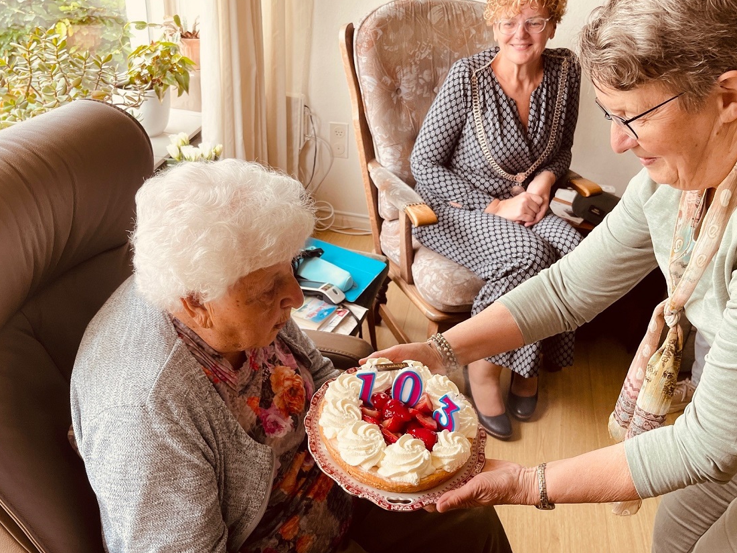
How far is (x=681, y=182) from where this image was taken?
1078mm

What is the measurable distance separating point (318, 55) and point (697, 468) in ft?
9.28

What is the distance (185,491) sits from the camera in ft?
3.25

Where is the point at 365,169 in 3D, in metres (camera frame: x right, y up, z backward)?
(-0.01, 0.42, -2.62)

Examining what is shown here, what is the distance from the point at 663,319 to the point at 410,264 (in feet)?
3.64

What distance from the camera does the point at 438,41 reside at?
2710 millimetres

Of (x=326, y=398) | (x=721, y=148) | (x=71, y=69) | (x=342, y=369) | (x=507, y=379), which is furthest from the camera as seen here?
(x=507, y=379)

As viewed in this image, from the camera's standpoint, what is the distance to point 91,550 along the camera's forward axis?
1137 mm

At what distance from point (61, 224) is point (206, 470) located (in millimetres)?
480

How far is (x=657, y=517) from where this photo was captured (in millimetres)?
1484

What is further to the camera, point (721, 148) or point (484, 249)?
point (484, 249)

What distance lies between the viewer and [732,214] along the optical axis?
3.34ft

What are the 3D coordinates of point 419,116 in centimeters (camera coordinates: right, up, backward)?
(21, 65, -272)

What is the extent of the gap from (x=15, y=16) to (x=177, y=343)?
183 cm

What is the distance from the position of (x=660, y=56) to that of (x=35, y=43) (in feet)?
6.05

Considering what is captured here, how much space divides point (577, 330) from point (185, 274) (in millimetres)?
2356

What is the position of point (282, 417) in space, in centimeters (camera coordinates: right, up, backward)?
(-16, -26, -126)

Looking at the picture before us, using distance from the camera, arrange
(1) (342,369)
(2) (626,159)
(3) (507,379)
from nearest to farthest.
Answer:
(1) (342,369)
(3) (507,379)
(2) (626,159)

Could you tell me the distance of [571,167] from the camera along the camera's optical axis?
3439mm

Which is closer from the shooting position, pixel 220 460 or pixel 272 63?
pixel 220 460

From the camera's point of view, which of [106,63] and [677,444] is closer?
[677,444]

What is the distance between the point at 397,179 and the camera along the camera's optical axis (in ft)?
8.23

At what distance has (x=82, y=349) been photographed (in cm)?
108
